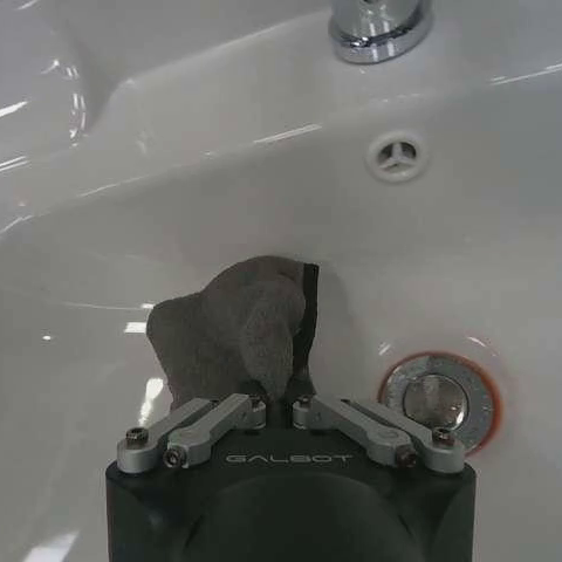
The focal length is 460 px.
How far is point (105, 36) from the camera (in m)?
0.278
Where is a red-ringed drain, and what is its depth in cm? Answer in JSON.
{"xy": [438, 398], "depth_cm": 25.7}
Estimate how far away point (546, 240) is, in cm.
23.0
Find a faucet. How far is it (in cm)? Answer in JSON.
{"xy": [379, 24], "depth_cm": 20.8}
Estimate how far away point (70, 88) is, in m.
0.292
